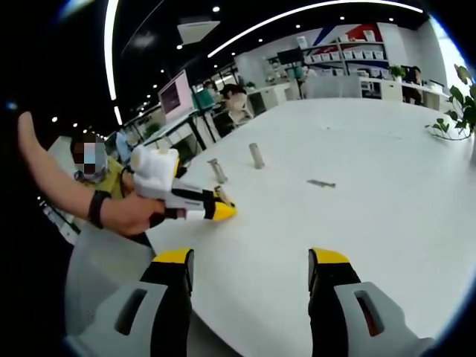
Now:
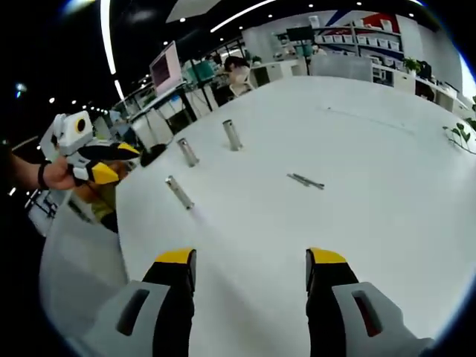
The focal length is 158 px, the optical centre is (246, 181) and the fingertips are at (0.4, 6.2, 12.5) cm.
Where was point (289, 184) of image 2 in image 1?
[309, 189]
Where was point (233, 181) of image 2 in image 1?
[266, 191]
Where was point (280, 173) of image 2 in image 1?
[301, 181]
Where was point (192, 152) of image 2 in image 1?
[222, 171]
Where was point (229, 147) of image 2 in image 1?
[253, 166]
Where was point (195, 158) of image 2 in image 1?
[224, 177]
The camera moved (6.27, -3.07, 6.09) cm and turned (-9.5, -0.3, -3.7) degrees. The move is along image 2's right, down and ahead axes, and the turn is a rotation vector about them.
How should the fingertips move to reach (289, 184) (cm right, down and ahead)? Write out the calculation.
Match in image 1: (309, 189)
Lens distortion: too large to triangulate
Estimated depth ≈ 21.7 cm
Right of the camera ≈ 6.2 cm
Down from the camera ≈ 0.4 cm
From the fingertips = (right, down, depth) - fingertips = (6.2, 0.4, 21.7) - (0.4, 6.2, 12.5) = (5.8, -5.8, 9.2) cm
Is that point where the fingertips would close? no
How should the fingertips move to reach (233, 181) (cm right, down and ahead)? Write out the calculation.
Match in image 1: (266, 191)
Lens distortion: small
With the camera's turn undone = (266, 191) rotated by (9.5, 0.3, 3.7) degrees = (267, 166)
Parallax in x = 267 - 233 = 34 px
Pixels from centre = 267 - 246 = 21 px
Depth = (focal length * move right - pixels from centre * move ahead) / parallax = (158 * 6.27 - 21 * 6.09) / 34 = (990.66 - 127.89) / 34 = 862.77 / 34 = 25.4 cm
Right of the camera = (x - centre x) * depth / focal length = (233 - 246) * 25.4 / 158 = -2.1 cm
Down from the camera = (y - centre y) * depth / focal length = (181 - 181) * 25.4 / 158 = 0.0 cm
From the fingertips = (right, down, depth) - fingertips = (-2.1, 0.0, 25.4) - (0.4, 6.2, 12.5) = (-2.5, -6.2, 12.9) cm
Is that point where the fingertips would close? no
